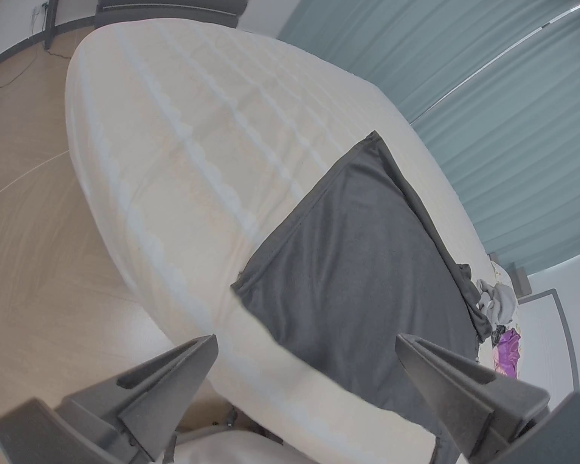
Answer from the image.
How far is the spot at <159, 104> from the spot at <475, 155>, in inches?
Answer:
70.9 in.
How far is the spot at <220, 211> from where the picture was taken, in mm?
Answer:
160 mm.
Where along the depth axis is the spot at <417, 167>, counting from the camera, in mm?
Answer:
573 mm.
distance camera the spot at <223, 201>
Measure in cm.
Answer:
16.5 cm.
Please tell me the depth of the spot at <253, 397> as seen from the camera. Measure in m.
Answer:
0.122 m.
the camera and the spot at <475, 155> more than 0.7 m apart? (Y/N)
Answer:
Y.
